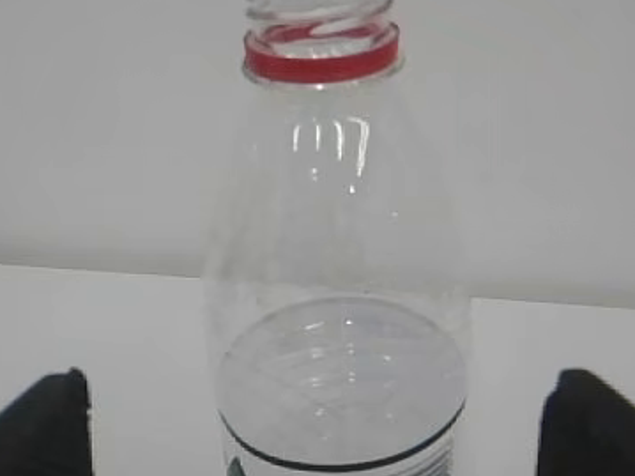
Can you see a bottle? (Y/N)
Y

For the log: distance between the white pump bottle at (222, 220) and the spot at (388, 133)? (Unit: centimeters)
no white pump bottle in view

The spot at (510, 379) or the spot at (402, 353), which one's closer?
the spot at (402, 353)

